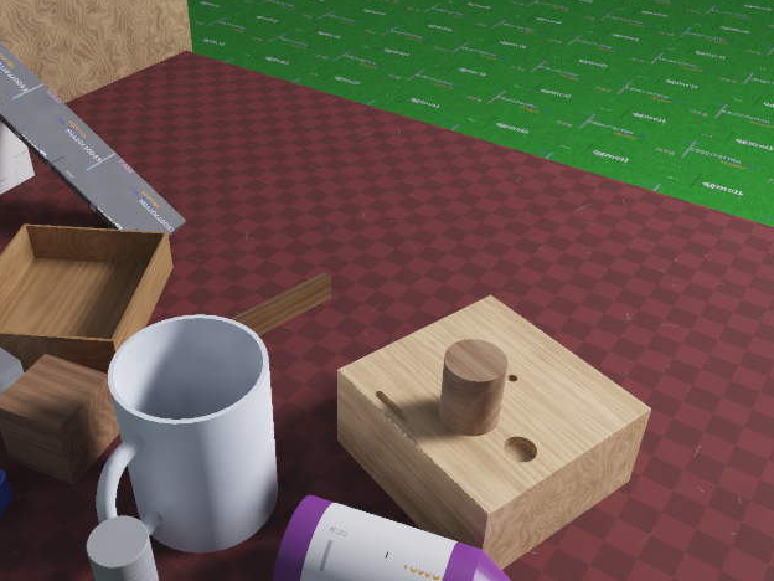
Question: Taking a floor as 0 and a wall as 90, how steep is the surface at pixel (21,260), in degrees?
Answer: 90°

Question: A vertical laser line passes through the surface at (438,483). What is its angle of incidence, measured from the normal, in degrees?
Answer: 90°

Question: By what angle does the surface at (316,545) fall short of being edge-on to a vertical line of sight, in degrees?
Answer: 67°

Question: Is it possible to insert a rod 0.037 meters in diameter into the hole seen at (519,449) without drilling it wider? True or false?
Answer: false

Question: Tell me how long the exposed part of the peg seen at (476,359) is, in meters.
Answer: 0.043 meters

